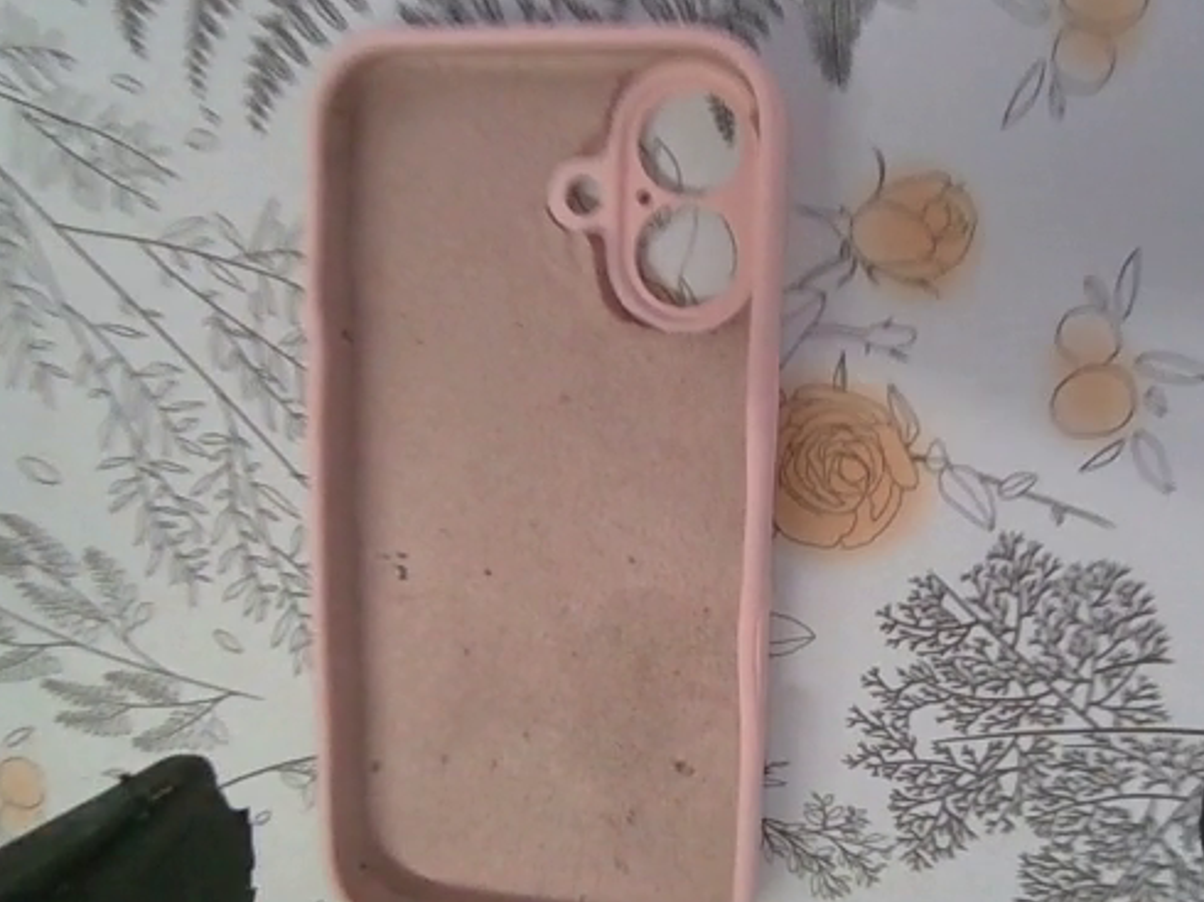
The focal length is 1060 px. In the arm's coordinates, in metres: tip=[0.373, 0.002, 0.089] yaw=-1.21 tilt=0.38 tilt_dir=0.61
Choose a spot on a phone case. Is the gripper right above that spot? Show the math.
Phone case: at (541, 392)
Spot straight below the gripper: (800, 600)
Gap right in the image ~ -0.044 m
Gap up in the image ~ 0.035 m
Image right, in the arm's axes = (cos(yaw), sin(yaw)) = (cos(-1.21), sin(-1.21)) = (0.353, -0.936)
Image up, in the arm's axes = (-sin(yaw), cos(yaw)) = (0.936, 0.353)
Move = gap right * image right + gap up * image up = -0.044 * (0.353, -0.936) + 0.035 * (0.936, 0.353) = (0.017, 0.054) m
Target = tip + move = (0.373, 0.002) + (0.017, 0.054) = (0.390, 0.056) m
Length of the move = sqrt(0.017**2 + 0.054**2) = 0.057 m
Lined up (within 0.02 m)? 0.057 >= 0.02, so no
